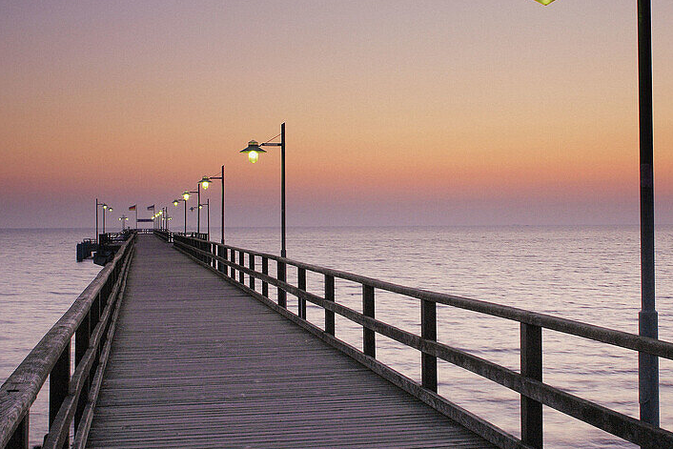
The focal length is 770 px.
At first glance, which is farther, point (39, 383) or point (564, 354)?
point (564, 354)

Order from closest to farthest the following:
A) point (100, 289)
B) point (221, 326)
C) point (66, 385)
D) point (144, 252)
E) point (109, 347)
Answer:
point (66, 385), point (100, 289), point (109, 347), point (221, 326), point (144, 252)

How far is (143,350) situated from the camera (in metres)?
9.89

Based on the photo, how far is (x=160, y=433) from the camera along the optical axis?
5955 mm

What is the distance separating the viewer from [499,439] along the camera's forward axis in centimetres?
533

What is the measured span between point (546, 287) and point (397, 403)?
3907 centimetres

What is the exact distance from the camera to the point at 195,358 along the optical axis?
9.24 m

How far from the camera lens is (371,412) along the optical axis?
6.52m

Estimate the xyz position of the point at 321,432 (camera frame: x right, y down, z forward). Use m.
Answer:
(-0.11, 1.56, 5.91)

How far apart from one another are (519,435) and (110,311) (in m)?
7.13

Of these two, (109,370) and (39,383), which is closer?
(39,383)

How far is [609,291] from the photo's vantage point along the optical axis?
136 feet

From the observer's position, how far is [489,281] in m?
47.9

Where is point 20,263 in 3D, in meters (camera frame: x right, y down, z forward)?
(-31.01, 3.78, 77.15)

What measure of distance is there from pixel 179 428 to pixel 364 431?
4.69ft

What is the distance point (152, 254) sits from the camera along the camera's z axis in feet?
125

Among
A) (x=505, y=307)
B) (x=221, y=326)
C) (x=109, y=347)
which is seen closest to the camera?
(x=505, y=307)

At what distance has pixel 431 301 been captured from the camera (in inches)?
258

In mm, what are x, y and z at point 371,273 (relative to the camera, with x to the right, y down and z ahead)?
(2551, 3509, 56170)

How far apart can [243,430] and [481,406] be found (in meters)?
10.2

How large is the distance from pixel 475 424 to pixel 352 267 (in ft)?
194

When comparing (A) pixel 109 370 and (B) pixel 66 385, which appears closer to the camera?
(B) pixel 66 385

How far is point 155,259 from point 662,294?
26.2 m
